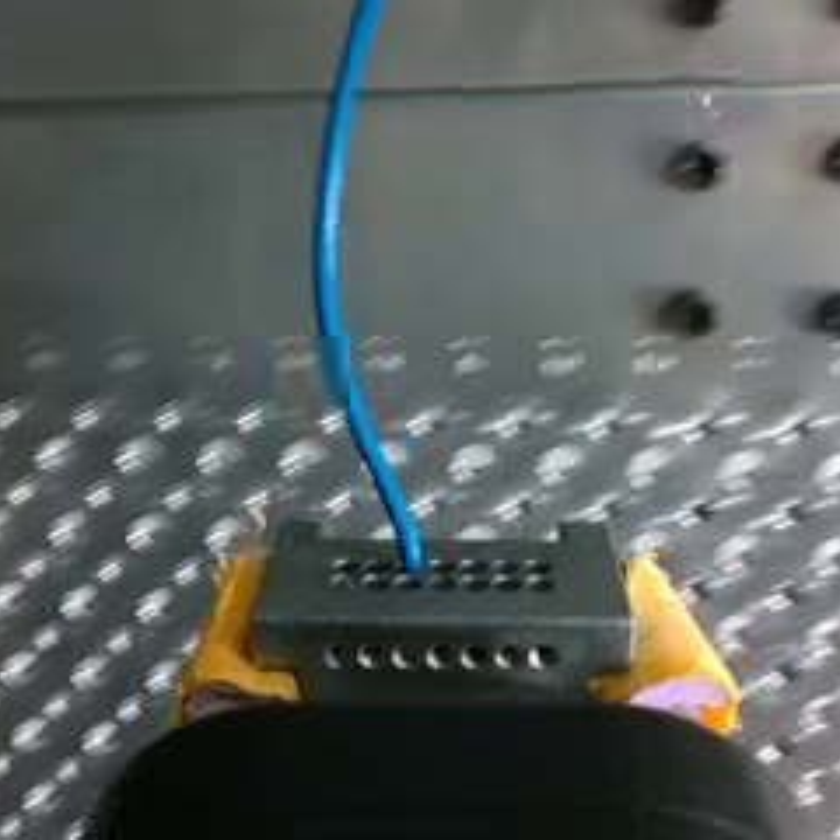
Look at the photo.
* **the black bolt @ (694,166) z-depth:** 8.4 inches
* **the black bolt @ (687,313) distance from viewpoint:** 8.7 inches
